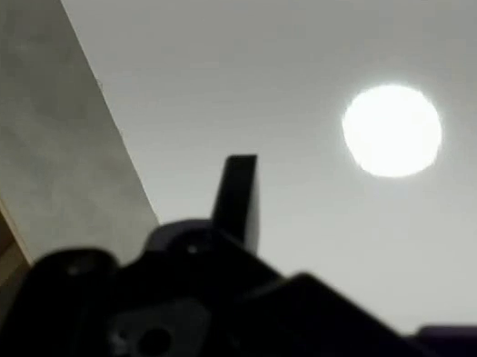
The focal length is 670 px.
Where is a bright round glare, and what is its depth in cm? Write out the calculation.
Position in the image: (391, 125)
Endpoints: (346, 142), (439, 119)
Size in the image = √((439 − 346)² + (142 − 119)²) = 96 px
Actual size ≈ 8.5 cm
Distance from the camera = focal length × actual size ÷ size in the image = 670 × 8.5 ÷ 96 = 59.3 cm
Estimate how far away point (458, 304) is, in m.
0.686
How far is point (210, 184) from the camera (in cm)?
64.4
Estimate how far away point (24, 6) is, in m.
0.573
